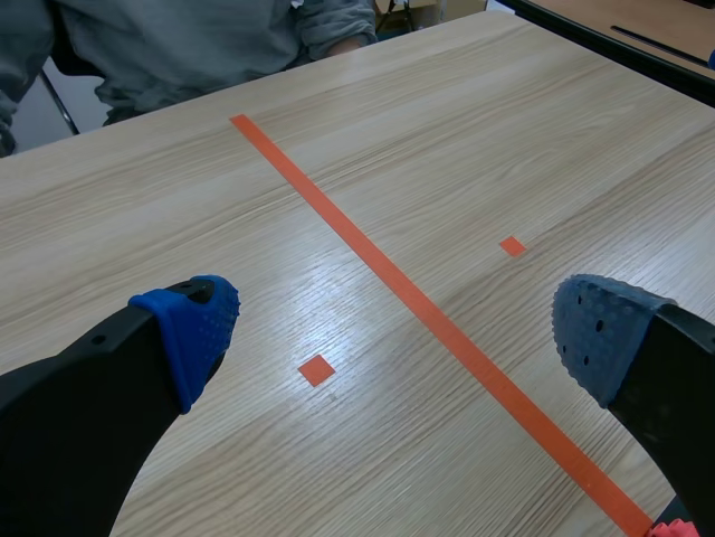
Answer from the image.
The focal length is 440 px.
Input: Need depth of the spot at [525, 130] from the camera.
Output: 19.8 inches
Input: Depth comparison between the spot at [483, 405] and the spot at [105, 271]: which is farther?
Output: the spot at [105, 271]
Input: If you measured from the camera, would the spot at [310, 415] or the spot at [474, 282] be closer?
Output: the spot at [310, 415]
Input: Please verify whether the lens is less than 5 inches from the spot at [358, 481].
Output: nope
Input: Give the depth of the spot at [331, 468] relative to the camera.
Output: 10.9 inches
